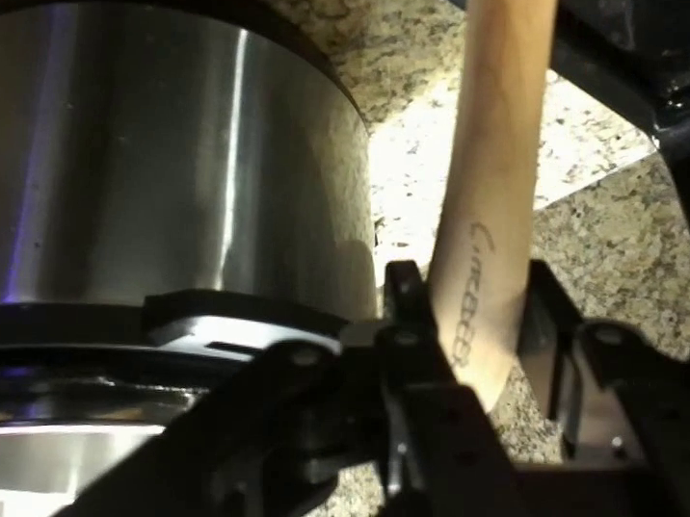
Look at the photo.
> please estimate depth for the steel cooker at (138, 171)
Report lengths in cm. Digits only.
26.2
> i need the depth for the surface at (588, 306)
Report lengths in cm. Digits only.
48.4
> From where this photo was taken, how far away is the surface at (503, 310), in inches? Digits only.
6.1
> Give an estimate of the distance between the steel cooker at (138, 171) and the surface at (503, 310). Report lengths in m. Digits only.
0.161
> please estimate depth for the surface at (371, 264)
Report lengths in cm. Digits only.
35.1
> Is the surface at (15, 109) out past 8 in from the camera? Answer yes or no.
yes
